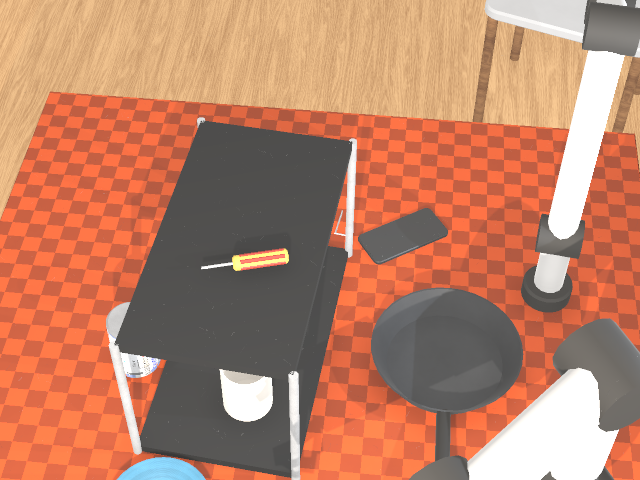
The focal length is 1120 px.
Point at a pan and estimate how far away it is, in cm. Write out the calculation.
Position in the image: (446, 354)
Edges: (410, 293), (483, 406)
Size in the image = √((483 - 410)² + (406 - 293)²) = 135 px
Physical size ≈ 22.1 cm
Distance from the camera = focal length · physical size / size in the image = 1120 · 22.1 / 135 = 183.3 cm
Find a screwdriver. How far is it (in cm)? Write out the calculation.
Position in the image: (256, 260)
Edges: (201, 267), (287, 255)
Size in the image = √((287 - 201)² + (267 - 255)²) = 87 px
Physical size ≈ 12.1 cm
Distance from the camera = focal length · physical size / size in the image = 1120 · 12.1 / 87 = 155.8 cm
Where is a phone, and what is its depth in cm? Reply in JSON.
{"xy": [402, 236], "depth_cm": 196.1}
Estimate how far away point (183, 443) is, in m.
1.679
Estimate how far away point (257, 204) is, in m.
1.649
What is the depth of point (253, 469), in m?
1.662
